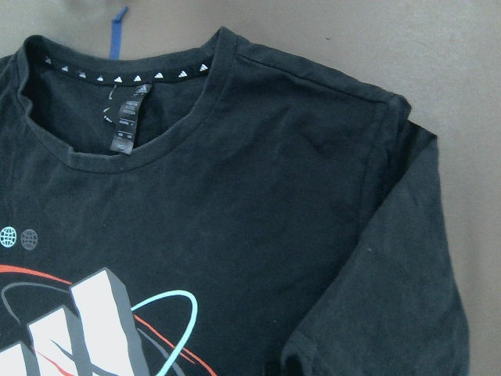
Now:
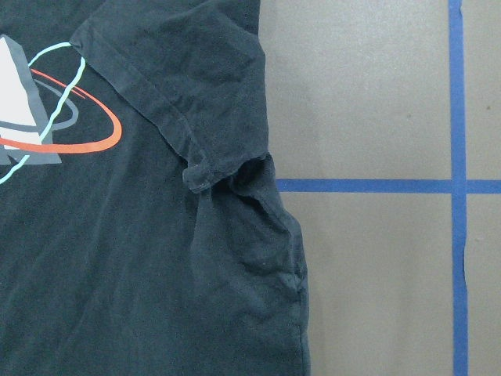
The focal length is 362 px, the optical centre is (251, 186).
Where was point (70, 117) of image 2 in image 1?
out of view
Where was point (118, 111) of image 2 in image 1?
out of view
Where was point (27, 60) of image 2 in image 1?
[131, 304]
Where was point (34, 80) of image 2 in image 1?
[136, 328]
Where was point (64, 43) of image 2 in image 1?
[174, 291]
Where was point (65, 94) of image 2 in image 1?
[172, 357]
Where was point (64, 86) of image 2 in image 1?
[172, 346]
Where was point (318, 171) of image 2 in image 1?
out of view
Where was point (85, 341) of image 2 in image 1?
out of view
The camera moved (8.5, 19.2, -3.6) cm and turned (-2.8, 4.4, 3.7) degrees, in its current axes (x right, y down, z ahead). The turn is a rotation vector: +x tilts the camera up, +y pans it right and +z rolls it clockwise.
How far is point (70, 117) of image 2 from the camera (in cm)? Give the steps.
Match in image 1: out of view, so can't triangulate
Depth by eye ≈ 30.2 cm
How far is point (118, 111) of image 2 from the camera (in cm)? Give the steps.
Match in image 1: out of view, so can't triangulate
Depth by eye ≈ 29.6 cm
